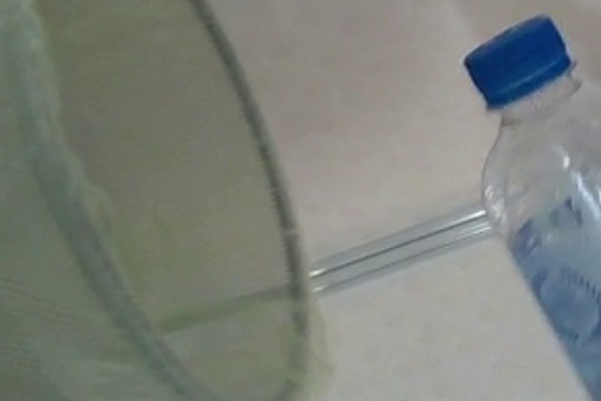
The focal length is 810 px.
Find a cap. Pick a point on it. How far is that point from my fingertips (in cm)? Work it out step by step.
Where the fingertips would meet: at (377, 358), depth ~ 9.5 cm
Cap: at (521, 58), depth ~ 25.6 cm
Forward = object depth - fingertip depth = 25.6 - 9.5 = 16.1 cm
Right of the fingertips ~ 4.7 cm
Down from the fingertips ~ -4.5 cm
Straight-line distance = sqrt(forward**2 + right**2 + down**2) = sqrt(16.1**2 + 4.7**2 + (-4.5)**2) = 17.4 cm
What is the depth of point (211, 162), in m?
0.50
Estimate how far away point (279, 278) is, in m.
0.46
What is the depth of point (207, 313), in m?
0.46
